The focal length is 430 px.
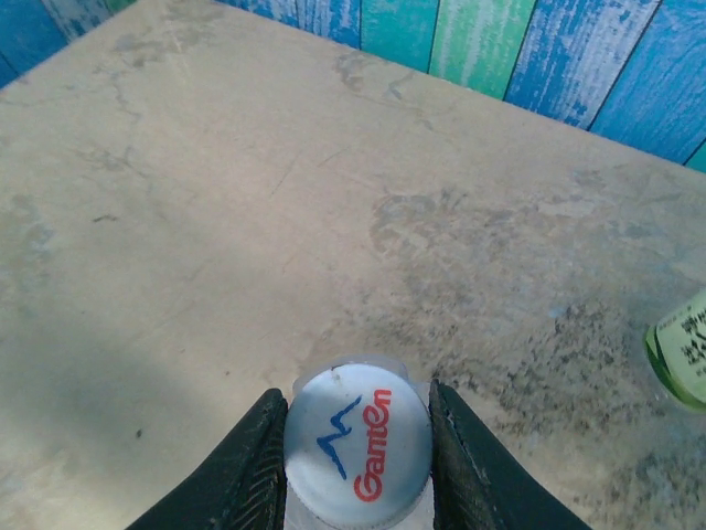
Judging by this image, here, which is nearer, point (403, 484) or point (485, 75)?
point (403, 484)

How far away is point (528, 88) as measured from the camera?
45.9cm

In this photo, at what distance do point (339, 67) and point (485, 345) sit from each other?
359mm

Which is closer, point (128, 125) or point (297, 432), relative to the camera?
point (297, 432)

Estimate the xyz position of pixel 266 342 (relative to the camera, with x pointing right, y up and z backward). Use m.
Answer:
(-0.067, -0.062, -0.333)

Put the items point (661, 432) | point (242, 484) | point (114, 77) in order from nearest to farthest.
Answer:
point (242, 484)
point (661, 432)
point (114, 77)

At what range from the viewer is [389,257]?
14.49 inches

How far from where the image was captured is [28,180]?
1.401ft

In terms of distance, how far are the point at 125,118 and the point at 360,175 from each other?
0.27 meters

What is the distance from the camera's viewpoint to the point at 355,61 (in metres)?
0.51

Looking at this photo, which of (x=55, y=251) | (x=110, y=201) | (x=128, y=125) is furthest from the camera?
(x=128, y=125)

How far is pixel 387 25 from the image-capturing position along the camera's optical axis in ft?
1.63

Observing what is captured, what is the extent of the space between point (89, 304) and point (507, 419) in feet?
1.11

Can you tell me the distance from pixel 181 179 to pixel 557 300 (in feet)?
1.17

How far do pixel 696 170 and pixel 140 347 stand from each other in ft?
1.71

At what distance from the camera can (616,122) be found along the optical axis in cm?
43.3

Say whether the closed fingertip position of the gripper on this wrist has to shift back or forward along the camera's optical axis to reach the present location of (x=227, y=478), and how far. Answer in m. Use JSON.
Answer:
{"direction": "back", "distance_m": 0.037}

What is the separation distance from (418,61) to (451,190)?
0.20 m

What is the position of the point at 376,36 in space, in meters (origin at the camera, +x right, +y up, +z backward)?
(0.028, 0.270, -0.516)

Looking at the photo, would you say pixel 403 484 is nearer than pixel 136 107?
Yes

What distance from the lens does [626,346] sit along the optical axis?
322 mm

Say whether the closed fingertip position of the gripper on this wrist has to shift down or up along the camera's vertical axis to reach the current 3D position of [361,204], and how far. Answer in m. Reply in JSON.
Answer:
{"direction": "up", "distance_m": 0.086}

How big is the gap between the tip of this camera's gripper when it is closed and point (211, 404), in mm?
248

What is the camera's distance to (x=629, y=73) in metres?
0.40

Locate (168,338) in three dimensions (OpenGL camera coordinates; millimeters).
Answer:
(-145, -59, -337)

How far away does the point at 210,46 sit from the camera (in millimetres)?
533

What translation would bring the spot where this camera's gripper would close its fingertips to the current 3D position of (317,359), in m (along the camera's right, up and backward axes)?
(-0.028, -0.040, -0.229)
